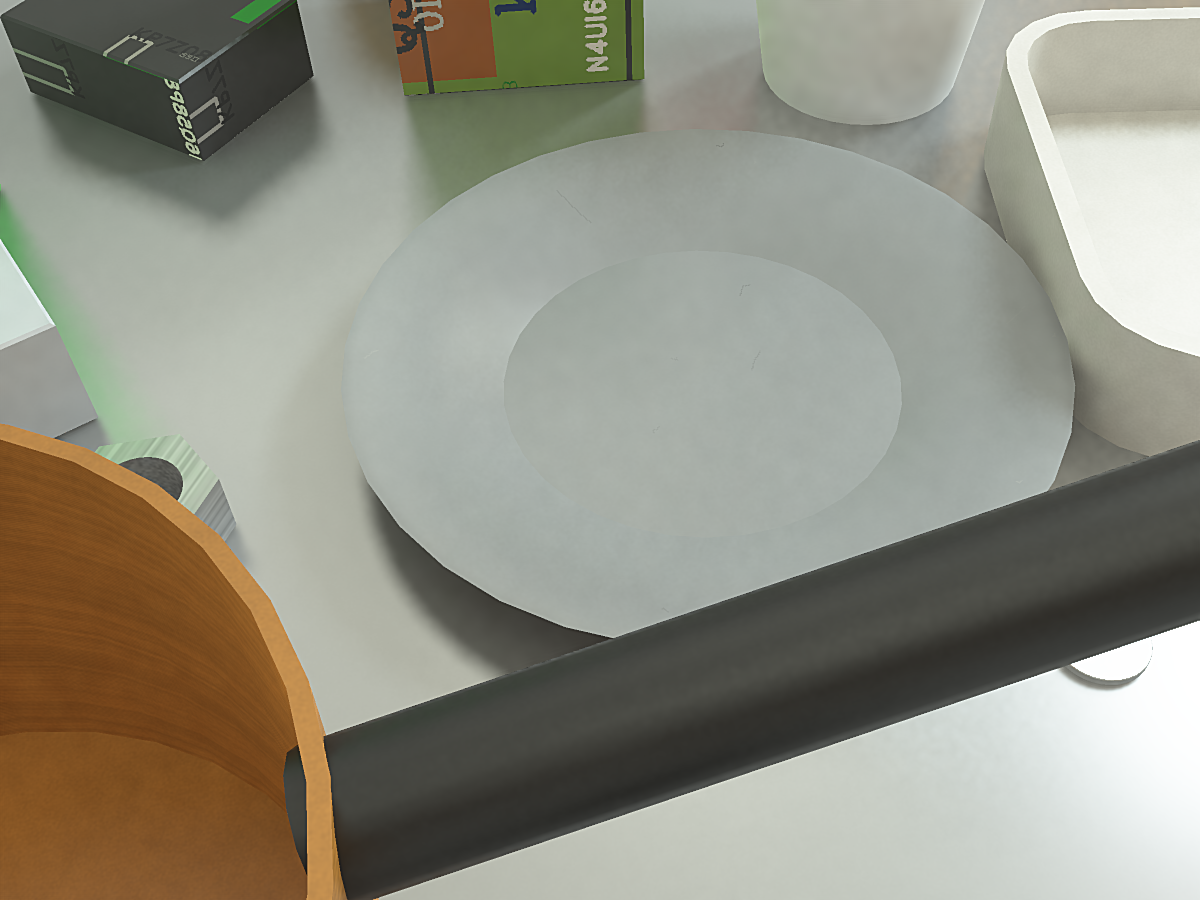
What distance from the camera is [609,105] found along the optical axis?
0.422m

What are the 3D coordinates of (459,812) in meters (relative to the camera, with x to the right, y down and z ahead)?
(-0.017, 0.045, 0.163)

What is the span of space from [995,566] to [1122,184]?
0.258m

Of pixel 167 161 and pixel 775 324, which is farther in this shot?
pixel 167 161

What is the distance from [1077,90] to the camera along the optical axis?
1.313 ft

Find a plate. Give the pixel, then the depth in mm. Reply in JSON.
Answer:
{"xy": [697, 373], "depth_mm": 337}

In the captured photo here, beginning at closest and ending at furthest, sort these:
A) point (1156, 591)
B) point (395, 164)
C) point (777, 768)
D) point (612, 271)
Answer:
point (1156, 591), point (777, 768), point (612, 271), point (395, 164)

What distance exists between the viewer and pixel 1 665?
25.7cm

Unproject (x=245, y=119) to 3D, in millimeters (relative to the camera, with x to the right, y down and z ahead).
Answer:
(-112, -104, 418)

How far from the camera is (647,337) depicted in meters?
0.346

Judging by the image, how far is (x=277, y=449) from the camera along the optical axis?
1.082 feet

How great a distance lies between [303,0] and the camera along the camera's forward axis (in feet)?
1.544

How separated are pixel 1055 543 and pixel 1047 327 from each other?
174 mm

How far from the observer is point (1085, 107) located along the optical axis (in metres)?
0.405

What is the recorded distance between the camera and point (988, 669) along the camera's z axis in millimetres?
165

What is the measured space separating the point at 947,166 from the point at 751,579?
0.568 feet

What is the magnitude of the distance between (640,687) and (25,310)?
21.8 cm

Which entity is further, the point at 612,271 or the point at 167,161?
the point at 167,161
